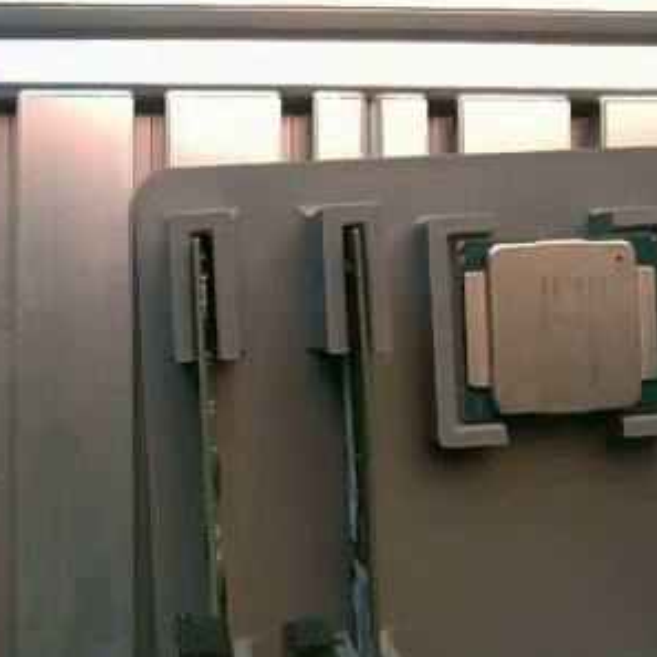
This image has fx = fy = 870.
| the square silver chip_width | 3.8 cm. |
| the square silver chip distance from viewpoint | 21.6 cm. |
